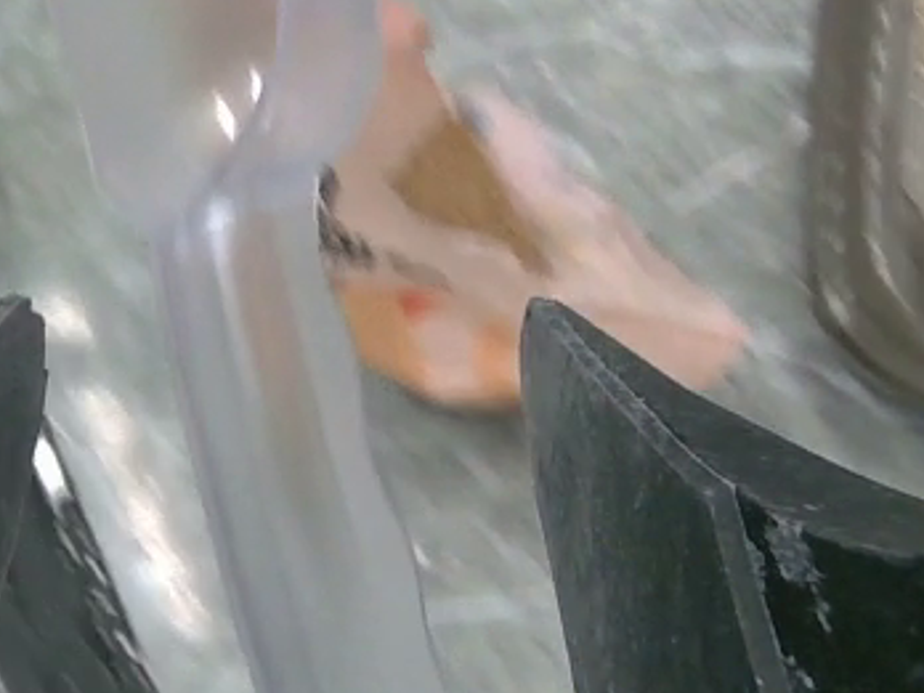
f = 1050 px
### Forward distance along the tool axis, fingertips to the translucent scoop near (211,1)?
6.6cm.

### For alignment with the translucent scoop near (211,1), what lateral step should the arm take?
1.4cm to the left.

